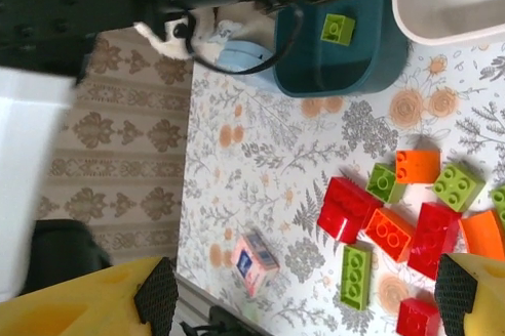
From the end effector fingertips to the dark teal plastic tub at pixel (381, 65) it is 31.3 cm.
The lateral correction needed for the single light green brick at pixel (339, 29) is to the right.
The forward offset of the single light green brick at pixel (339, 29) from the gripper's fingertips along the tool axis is 40.5 cm.
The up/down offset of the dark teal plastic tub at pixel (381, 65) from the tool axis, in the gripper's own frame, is 4.1 cm down.
